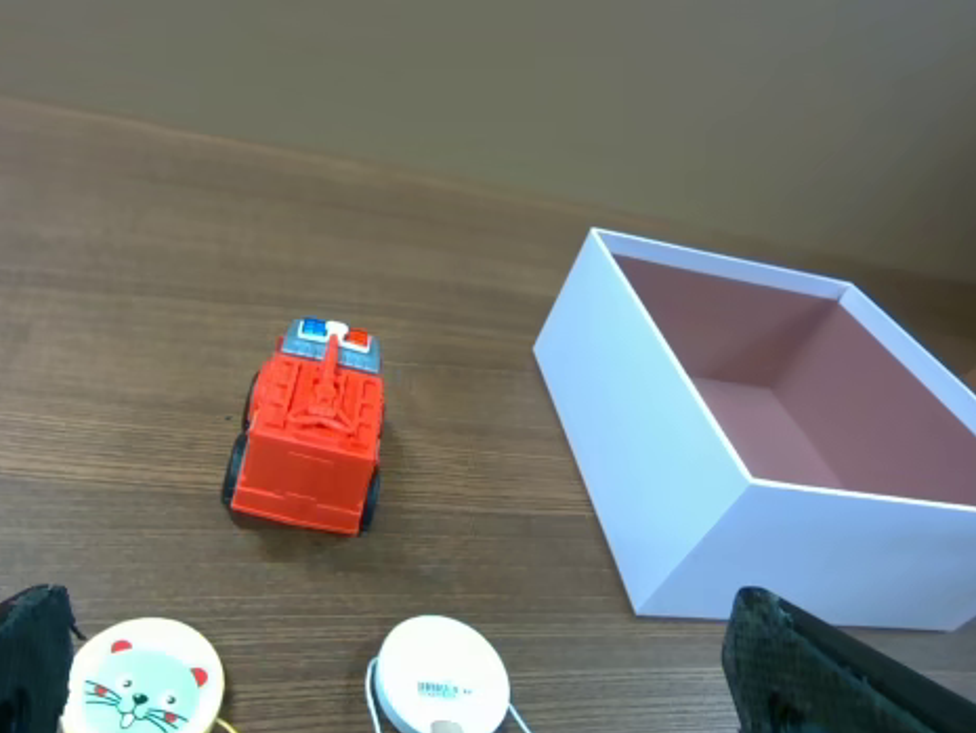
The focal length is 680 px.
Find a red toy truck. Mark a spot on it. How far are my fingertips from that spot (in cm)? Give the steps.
Where the fingertips would meet: pixel (395, 620), depth ≈ 9.5 cm
Red toy truck: pixel (301, 479), depth ≈ 25.1 cm
Forward = object depth - fingertip depth = 25.1 - 9.5 = 15.6 cm
Right of the fingertips ≈ -3.6 cm
Down from the fingertips ≈ 0.3 cm
Distance = √(forward² + right² + down²) = √(15.6² + (-3.6)² + 0.3²) = 16.0 cm
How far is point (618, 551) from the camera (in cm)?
32.3
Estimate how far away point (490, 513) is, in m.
0.329
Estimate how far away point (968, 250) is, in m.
0.786
